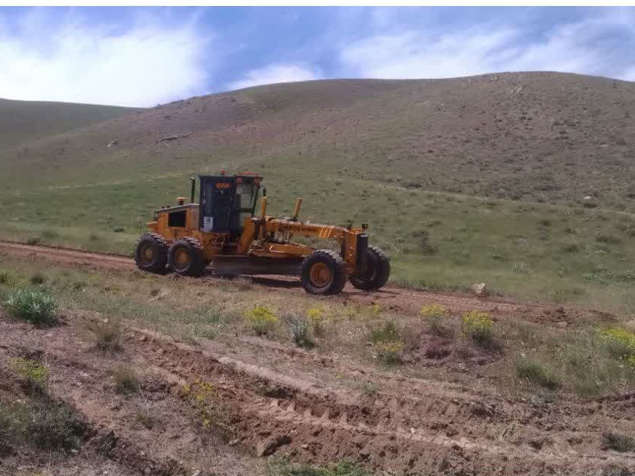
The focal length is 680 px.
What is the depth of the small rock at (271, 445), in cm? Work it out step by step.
Edges: (256, 454), (290, 437)
Actual size ≈ 36.6 cm
Size in the image = √((290 − 256)² + (454 − 437)²) = 38 px
Depth = focal length × actual size ÷ size in the image = 680 × 36.6 ÷ 38 = 654.9 cm
